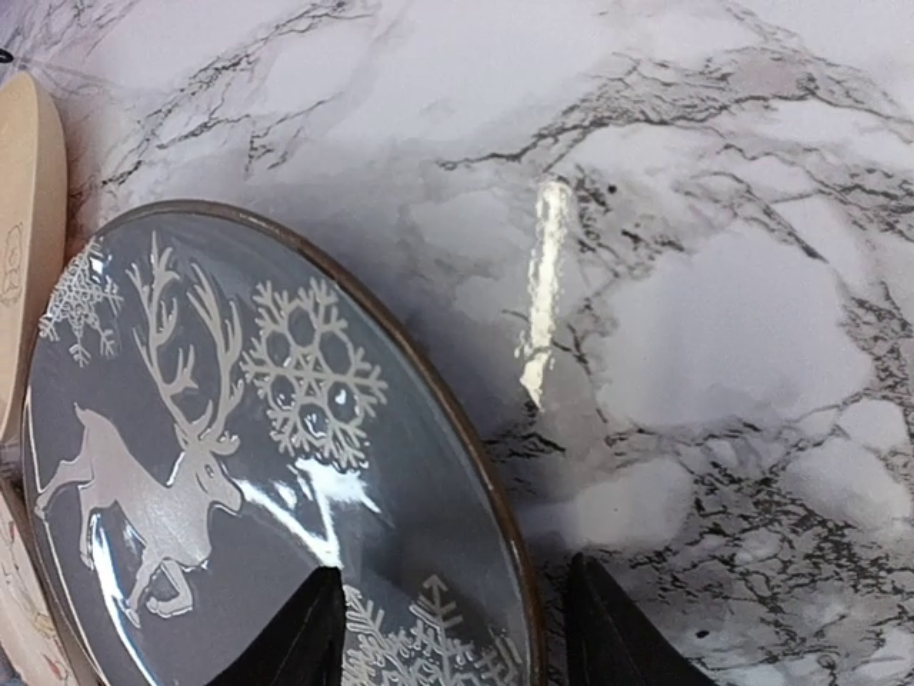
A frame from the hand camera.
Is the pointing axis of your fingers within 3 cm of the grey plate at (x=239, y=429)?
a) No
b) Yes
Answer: a) No
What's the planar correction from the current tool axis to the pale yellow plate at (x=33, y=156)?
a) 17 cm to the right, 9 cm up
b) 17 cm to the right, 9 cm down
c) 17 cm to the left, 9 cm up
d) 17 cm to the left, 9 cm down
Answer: c) 17 cm to the left, 9 cm up
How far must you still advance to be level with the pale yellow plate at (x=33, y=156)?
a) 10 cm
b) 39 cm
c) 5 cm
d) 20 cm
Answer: a) 10 cm
